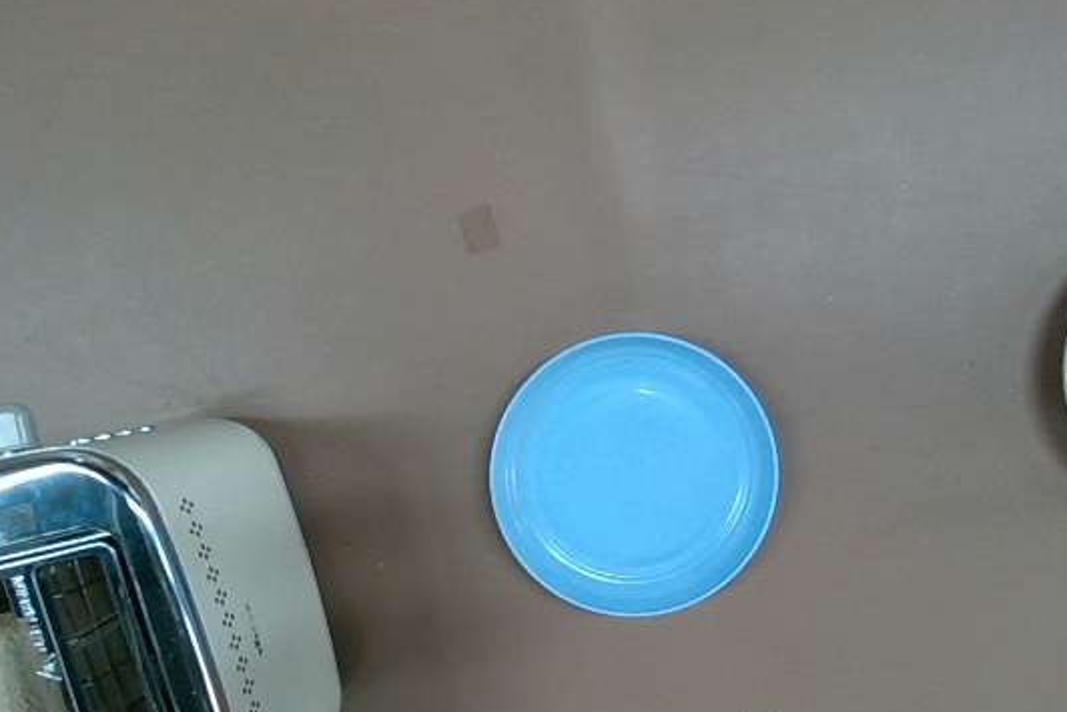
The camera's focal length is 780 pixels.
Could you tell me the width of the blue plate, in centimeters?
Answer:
19.8
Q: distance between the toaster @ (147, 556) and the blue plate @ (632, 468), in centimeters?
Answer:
30.6
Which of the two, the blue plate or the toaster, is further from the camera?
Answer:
blue plate
